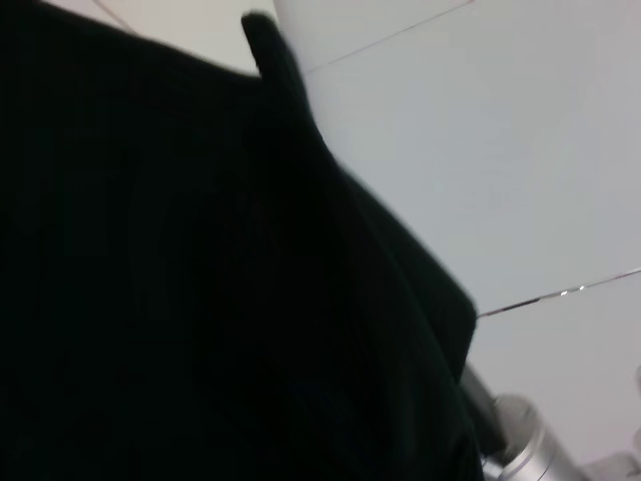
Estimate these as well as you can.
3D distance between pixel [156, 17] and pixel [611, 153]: 0.50 m
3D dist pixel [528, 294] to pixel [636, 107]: 0.23 m
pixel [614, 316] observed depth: 0.65 m
